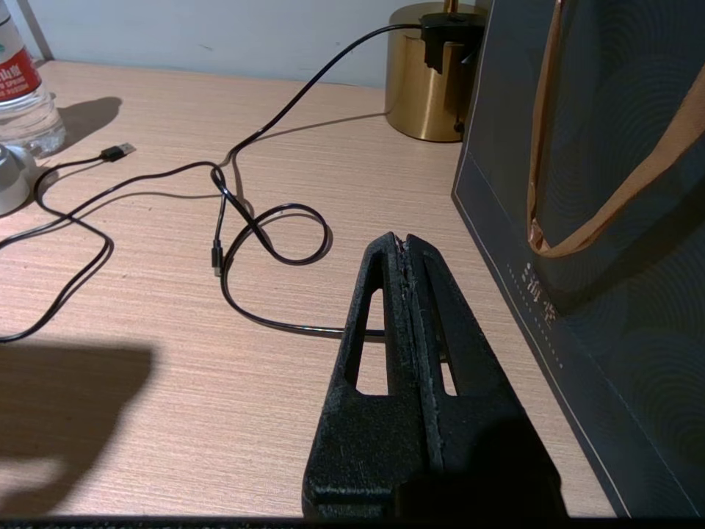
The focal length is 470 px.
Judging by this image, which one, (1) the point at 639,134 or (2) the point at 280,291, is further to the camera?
(2) the point at 280,291

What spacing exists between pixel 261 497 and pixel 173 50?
566mm

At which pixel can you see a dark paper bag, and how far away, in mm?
(661,220), 196 mm

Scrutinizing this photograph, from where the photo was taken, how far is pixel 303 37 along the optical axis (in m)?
0.57

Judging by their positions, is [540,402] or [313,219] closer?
[540,402]

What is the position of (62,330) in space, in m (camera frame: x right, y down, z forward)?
(-0.207, 0.047, 0.330)

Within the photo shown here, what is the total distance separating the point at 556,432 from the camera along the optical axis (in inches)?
11.32

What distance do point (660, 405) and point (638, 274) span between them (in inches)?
2.49

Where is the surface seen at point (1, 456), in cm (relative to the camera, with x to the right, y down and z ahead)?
(-20.5, 11.2, 26.8)

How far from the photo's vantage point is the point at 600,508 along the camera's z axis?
10.11 inches

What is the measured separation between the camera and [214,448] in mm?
274

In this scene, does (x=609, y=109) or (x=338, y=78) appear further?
(x=338, y=78)

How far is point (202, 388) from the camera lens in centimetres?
30.1

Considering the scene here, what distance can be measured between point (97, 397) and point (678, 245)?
0.33m

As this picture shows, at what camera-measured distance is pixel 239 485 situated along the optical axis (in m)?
0.26

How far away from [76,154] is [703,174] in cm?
52.9

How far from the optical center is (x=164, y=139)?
0.50m

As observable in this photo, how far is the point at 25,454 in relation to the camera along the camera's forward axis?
26.9 cm
